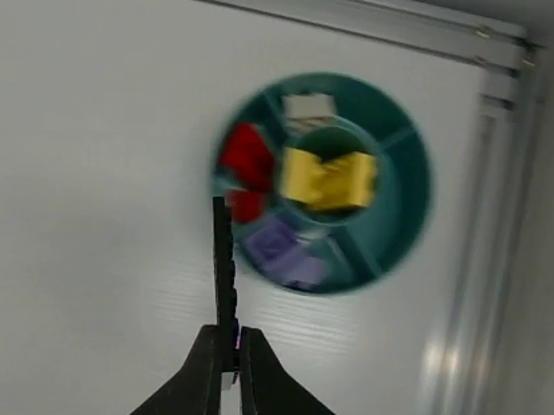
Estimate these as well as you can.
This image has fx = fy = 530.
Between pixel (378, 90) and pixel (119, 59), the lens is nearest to pixel (378, 90).
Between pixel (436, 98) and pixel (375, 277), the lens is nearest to pixel (375, 277).
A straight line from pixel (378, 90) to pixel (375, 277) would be 0.13 meters long.
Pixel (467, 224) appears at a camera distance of 0.45 meters.
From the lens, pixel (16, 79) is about 0.44 meters away.
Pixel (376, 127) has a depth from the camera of 0.42 meters.
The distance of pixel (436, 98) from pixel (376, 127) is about 0.08 meters.
